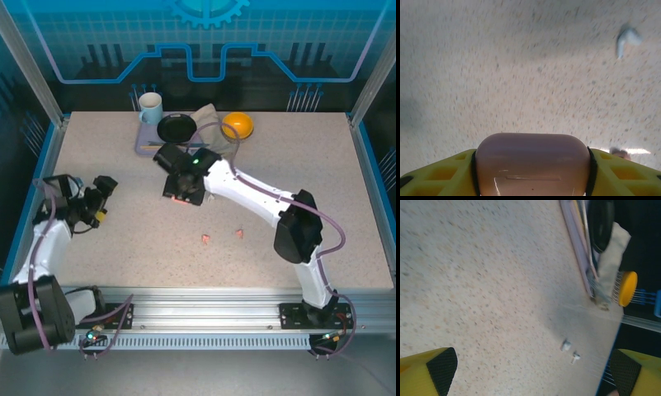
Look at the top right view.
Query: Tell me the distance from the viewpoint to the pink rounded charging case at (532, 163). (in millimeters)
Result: roughly 74 mm
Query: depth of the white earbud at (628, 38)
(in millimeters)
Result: roughly 175 mm
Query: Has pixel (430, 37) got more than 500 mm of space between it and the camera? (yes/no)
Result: no
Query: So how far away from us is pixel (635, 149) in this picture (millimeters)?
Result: roughly 204 mm
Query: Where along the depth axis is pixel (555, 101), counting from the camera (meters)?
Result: roughly 0.221 m
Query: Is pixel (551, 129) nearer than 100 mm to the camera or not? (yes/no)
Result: no
